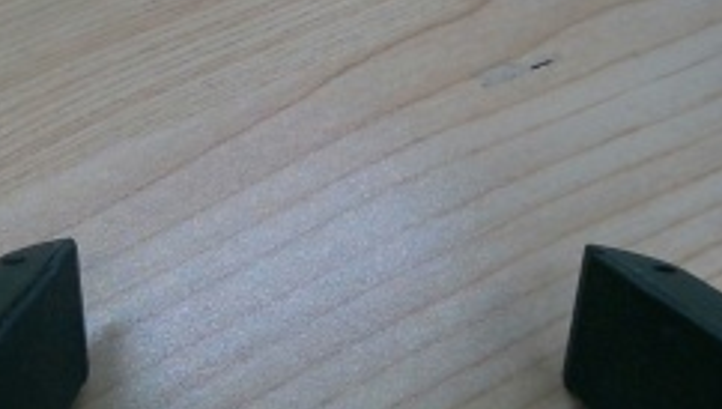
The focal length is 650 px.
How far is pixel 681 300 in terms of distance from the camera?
75 millimetres

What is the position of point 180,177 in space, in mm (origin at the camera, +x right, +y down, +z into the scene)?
(-34, -5, 118)

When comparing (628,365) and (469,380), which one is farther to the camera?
(469,380)

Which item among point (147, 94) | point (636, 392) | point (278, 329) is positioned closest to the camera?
point (636, 392)

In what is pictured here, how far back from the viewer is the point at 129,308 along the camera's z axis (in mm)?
104

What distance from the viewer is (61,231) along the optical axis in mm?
109

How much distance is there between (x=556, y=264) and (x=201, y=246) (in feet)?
0.205

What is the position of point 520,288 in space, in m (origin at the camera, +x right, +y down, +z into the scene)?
(0.027, 0.015, 0.116)

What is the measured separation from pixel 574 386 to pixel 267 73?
0.082 m

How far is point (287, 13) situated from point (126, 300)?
0.074 m

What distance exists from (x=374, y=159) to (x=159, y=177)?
0.041 metres

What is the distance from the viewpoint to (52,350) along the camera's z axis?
0.076 m

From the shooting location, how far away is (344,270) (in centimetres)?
11.3

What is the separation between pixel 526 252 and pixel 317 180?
39mm

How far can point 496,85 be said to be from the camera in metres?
0.140

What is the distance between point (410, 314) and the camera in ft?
0.362

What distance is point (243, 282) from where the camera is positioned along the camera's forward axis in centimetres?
10.9

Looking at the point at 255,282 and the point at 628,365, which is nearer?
the point at 628,365

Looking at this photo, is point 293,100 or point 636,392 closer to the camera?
point 636,392

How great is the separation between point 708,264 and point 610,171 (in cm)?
2.3

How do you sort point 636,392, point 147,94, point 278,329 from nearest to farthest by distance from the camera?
1. point 636,392
2. point 278,329
3. point 147,94

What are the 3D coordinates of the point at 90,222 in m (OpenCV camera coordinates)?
(-0.049, 0.003, 0.111)

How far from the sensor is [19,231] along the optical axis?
10.8 cm
